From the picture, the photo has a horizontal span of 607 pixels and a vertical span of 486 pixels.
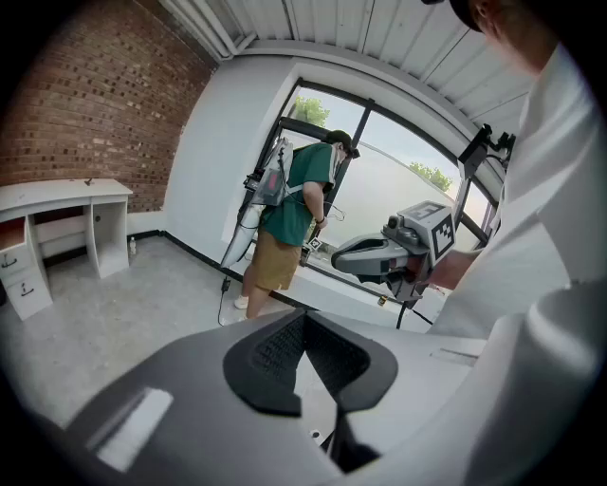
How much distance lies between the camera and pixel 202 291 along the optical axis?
121.5cm

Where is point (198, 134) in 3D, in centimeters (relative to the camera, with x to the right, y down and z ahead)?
(-129.5, -134.5, 130.6)

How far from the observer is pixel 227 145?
4.349ft

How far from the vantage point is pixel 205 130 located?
4.236 ft

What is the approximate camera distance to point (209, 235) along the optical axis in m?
1.557

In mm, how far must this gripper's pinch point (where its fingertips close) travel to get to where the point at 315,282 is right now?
1528

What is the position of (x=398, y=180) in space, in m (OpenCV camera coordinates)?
(1.081, -0.681, 1.357)

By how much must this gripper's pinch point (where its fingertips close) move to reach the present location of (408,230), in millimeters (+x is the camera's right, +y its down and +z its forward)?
(139, -69, 62)

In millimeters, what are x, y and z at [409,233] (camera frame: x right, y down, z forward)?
(143, -10, 166)

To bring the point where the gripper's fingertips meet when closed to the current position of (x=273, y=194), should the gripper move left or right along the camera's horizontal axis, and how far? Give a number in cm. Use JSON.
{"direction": "left", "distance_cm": 16.8}

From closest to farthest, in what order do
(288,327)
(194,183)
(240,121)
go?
(288,327), (240,121), (194,183)

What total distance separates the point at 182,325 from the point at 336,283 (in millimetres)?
1569

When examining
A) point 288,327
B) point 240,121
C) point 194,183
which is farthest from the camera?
point 194,183

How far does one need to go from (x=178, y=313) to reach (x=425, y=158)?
295.3 centimetres

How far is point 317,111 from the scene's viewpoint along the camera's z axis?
1.324 meters

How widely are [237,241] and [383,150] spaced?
5.603ft

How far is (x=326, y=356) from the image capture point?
0.261 feet

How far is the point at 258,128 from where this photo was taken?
1262 mm

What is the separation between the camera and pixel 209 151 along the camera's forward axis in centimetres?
135.2

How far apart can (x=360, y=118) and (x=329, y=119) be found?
364 millimetres

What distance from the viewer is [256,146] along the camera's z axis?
1380mm

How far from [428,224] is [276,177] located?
767 mm

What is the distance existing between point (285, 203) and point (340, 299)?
4.361 ft

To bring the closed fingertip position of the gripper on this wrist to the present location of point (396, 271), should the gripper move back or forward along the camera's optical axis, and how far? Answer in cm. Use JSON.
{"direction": "forward", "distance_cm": 7.9}

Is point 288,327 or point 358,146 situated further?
point 358,146

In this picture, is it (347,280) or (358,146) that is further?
(347,280)
